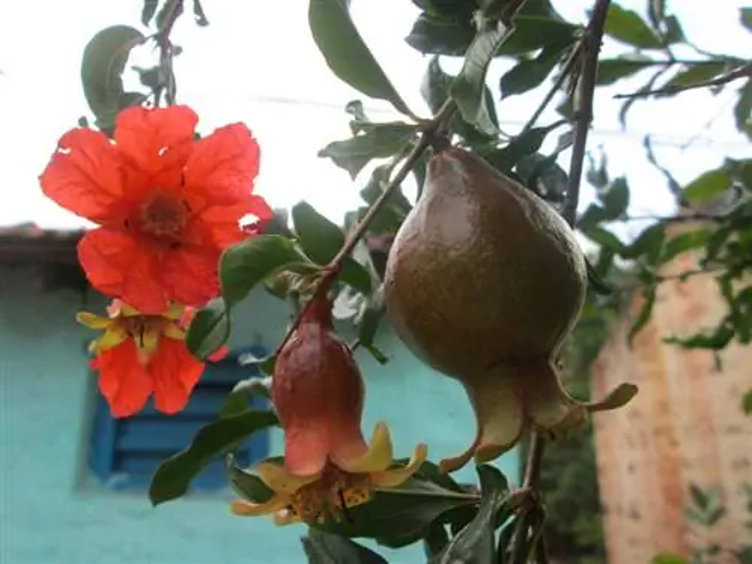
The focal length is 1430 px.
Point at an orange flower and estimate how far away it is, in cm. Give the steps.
Location: (155, 202)
Edge pixels: (44, 187), (266, 217)
Span in pixels = sqrt((266 - 44)^2 + (217 - 187)^2) = 224 px
Physical span ≈ 5.5 cm
Depth = focal length * physical span / span in pixels = 1430 * 5.5 / 224 = 35.1 cm
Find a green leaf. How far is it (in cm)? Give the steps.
Location: (400, 512)
Edge pixels: (318, 527), (476, 495)
Span in pixels = sqrt((476 - 318)^2 + (527 - 495)^2) = 161 px
Physical span ≈ 4.4 cm
Depth = focal length * physical span / span in pixels = 1430 * 4.4 / 161 = 39.1 cm
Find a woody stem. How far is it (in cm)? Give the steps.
Location: (376, 206)
Edge pixels: (280, 348), (451, 101)
Span in pixels = sqrt((451 - 280)^2 + (348 - 101)^2) = 300 px
Physical span ≈ 7.1 cm
Depth = focal length * physical span / span in pixels = 1430 * 7.1 / 300 = 33.8 cm
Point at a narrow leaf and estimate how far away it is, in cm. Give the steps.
Location: (205, 453)
Edge pixels: (149, 494), (268, 411)
Span in pixels = sqrt((268 - 149)^2 + (494 - 411)^2) = 145 px
Physical span ≈ 3.9 cm
Depth = focal length * physical span / span in pixels = 1430 * 3.9 / 145 = 38.5 cm
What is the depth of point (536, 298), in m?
0.301
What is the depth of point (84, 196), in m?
0.350
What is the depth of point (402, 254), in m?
0.315
